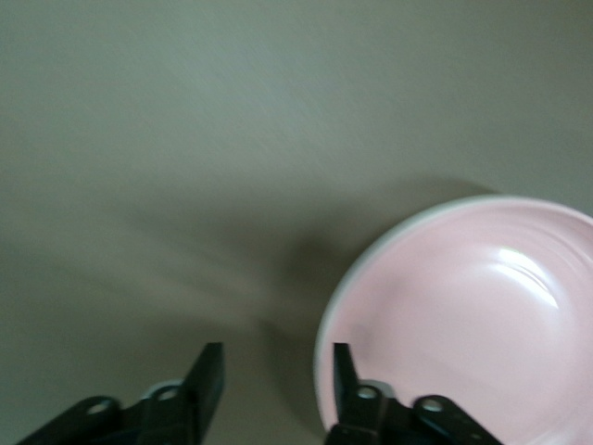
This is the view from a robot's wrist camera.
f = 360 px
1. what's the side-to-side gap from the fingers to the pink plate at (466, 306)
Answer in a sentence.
The sideways correction needed to align the end effector with the pink plate at (466, 306) is 11.3 centimetres to the right.
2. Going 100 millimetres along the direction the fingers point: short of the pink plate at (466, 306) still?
no
